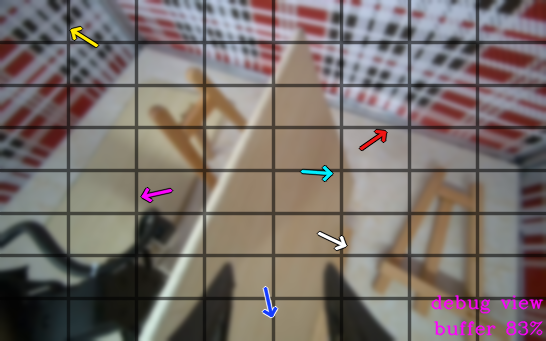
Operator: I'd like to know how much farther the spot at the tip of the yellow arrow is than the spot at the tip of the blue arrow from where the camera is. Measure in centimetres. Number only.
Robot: 36.2
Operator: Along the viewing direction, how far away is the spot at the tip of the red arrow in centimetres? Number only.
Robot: 48.6
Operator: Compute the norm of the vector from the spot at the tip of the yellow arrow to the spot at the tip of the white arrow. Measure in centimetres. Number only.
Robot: 90.0
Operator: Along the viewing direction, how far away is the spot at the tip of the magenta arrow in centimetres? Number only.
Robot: 46.2
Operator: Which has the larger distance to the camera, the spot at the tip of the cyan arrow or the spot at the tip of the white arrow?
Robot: spot at the tip of the white arrow
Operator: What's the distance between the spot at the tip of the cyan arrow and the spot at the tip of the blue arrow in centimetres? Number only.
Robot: 17.4
